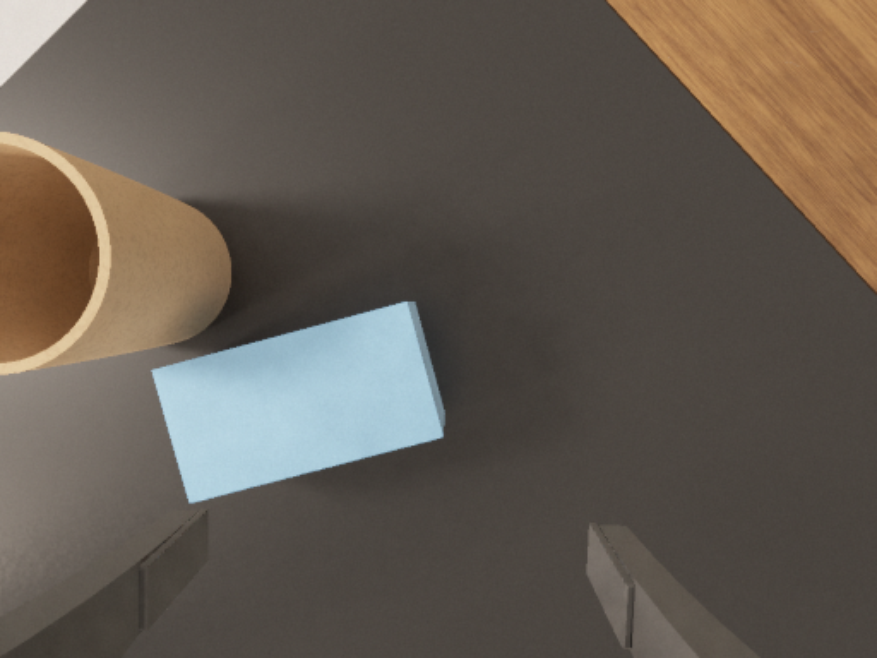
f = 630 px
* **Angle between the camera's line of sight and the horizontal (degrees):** 87
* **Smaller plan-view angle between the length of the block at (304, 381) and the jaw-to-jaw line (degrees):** 17
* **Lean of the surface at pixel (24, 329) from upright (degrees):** 1
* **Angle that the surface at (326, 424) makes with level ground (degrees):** 0
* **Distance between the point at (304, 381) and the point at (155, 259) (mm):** 67
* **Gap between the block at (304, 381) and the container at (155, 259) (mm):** 10
